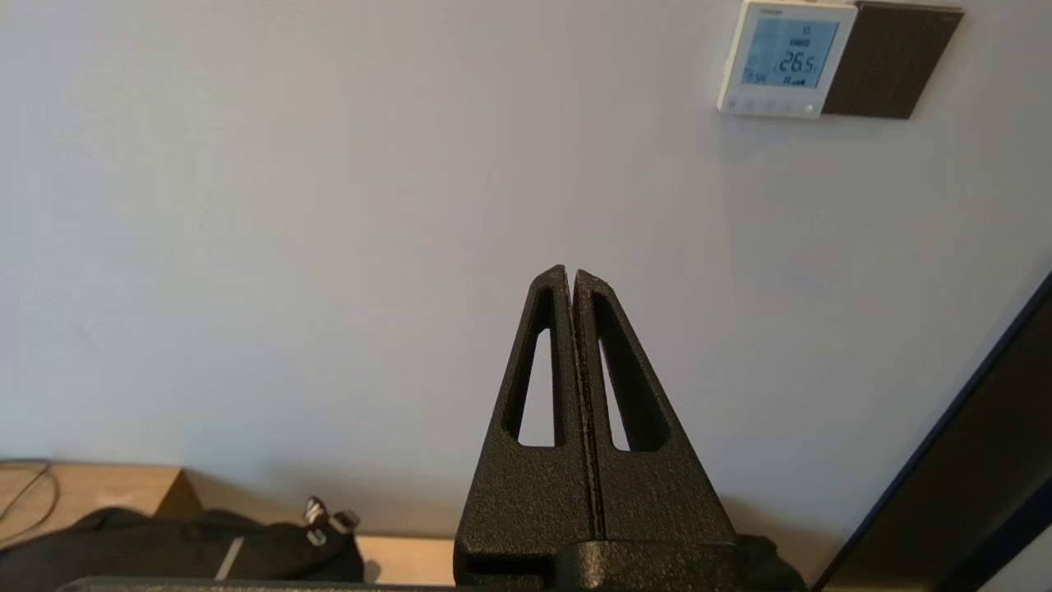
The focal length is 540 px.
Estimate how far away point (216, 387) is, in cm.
65.6
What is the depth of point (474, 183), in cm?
50.3
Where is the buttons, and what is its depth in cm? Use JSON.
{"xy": [769, 105], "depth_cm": 44.8}
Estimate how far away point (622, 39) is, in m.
0.432
